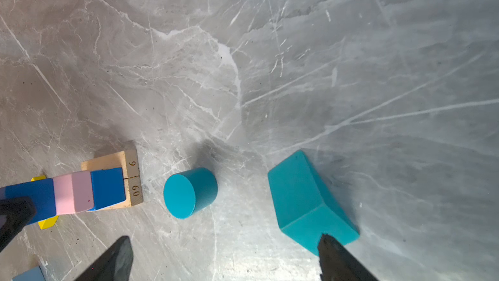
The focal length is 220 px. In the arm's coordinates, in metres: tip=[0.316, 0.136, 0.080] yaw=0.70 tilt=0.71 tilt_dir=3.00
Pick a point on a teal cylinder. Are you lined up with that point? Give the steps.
Teal cylinder: at (189, 192)
Where the gripper would land if lowered vertically: (270, 203)
Error right in the image ≈ -0.048 m
Error up in the image ≈ 0.008 m
Image right, in the arm's axes = (cos(yaw), sin(yaw)) = (cos(0.70), sin(0.70)) = (0.765, 0.644)
Image up, in the arm's axes = (-sin(yaw), cos(yaw)) = (-0.644, 0.765)
Move = error right × image right + error up × image up = -0.048 × (0.765, 0.644) + 0.008 × (-0.644, 0.765) = (-0.042, -0.025) m
Goal = tip + move = (0.316, 0.136) + (-0.042, -0.025) = (0.274, 0.111) m
Length of the move = √((-0.042)² + (-0.025)²) = 0.049 m
Lined up (within 0.02 m)? 0.049 ≥ 0.02, so no
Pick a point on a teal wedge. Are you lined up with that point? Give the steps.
Teal wedge: at (301, 200)
Where the gripper would land if lowered vertically: (270, 203)
Error right in the image ≈ 0.025 m
Error up in the image ≈ 0.011 m
Image right, in the arm's axes = (cos(yaw), sin(yaw)) = (cos(0.70), sin(0.70)) = (0.765, 0.644)
Image up, in the arm's axes = (-sin(yaw), cos(yaw)) = (-0.644, 0.765)
Move = error right × image right + error up × image up = 0.025 × (0.765, 0.644) + 0.011 × (-0.644, 0.765) = (0.012, 0.025) m
Goal = tip + move = (0.316, 0.136) + (0.012, 0.025) = (0.328, 0.161) m
Length of the move = √(0.012² + 0.025²) = 0.028 m
Lined up (within 0.02 m)? 0.028 ≥ 0.02, so no
